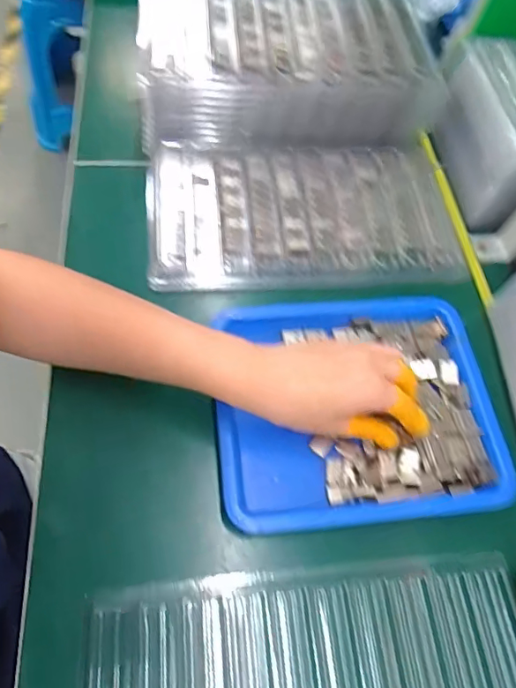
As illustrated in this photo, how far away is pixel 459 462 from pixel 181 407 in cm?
21.6

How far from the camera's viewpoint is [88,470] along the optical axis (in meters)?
0.369

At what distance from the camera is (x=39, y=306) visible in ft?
1.108

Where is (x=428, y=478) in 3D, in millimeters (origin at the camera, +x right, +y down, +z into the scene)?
(126, 99, 384)

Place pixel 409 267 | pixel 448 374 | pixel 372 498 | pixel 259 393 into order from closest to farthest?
pixel 259 393 → pixel 372 498 → pixel 448 374 → pixel 409 267

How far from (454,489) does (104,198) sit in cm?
40.9

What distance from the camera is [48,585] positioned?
34.1 cm

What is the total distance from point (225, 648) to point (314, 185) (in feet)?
1.310

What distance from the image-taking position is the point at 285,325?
16.78 inches

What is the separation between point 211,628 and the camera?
1.118 ft

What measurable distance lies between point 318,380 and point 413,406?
0.073m

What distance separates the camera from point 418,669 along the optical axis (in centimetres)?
35.0

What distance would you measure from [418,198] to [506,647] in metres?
0.381

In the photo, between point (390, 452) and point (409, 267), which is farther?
point (409, 267)

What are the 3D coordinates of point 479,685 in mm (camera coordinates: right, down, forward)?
(145, 224, 349)

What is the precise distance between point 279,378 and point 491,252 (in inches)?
11.86

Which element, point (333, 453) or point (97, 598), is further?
point (333, 453)

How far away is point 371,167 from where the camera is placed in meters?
0.517

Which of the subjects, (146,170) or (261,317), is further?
(146,170)

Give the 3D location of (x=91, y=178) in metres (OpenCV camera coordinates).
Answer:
(-0.170, -0.168, 0.496)

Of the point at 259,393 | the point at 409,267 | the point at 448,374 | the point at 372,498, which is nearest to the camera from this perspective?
the point at 259,393

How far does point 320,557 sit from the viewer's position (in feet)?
1.218

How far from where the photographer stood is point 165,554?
1.179ft
